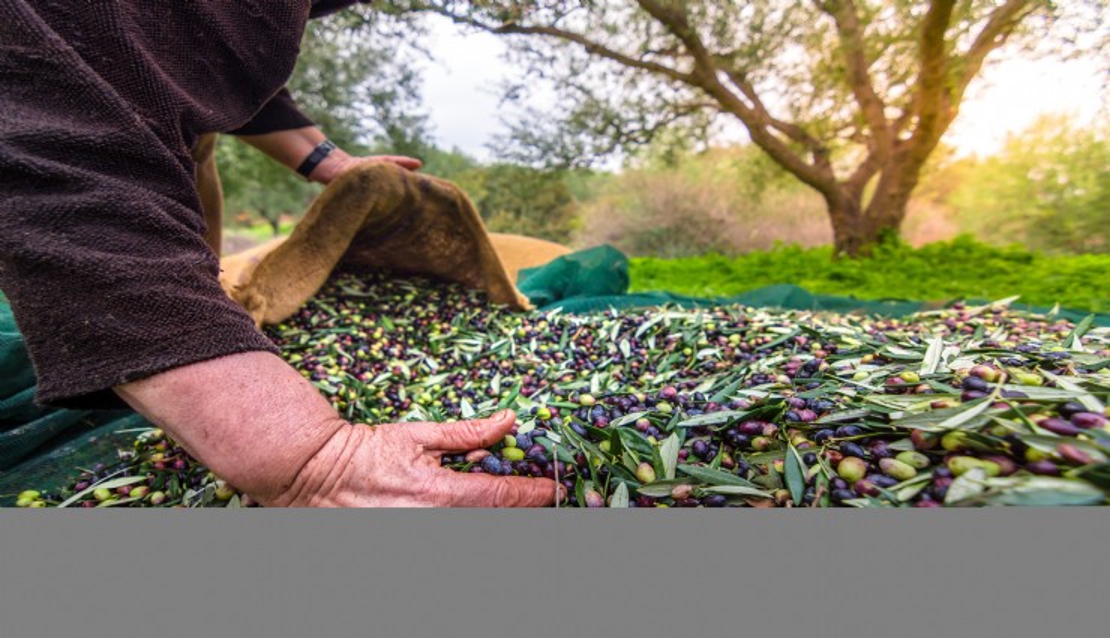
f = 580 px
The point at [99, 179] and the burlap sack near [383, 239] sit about 63 centimetres from each other.
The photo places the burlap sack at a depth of 107 centimetres.
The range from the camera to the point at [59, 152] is 44 centimetres.
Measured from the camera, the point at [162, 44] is 51 centimetres away.
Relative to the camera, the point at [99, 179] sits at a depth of 44 centimetres.
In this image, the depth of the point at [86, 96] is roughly 45 centimetres.
